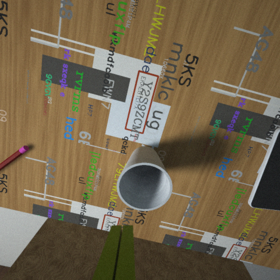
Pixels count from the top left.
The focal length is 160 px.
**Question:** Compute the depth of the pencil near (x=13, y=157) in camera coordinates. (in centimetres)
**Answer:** Approx. 28.3cm

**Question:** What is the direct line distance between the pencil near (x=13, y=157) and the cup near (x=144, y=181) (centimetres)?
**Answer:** Approx. 23.5cm

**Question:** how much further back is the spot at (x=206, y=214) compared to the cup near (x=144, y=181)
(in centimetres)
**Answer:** Approx. 5.5cm

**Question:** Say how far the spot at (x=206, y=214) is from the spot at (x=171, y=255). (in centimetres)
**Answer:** Approx. 50.3cm

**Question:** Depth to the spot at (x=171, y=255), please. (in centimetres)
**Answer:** Approx. 68.4cm

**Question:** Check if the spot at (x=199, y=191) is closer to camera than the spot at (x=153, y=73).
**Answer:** No

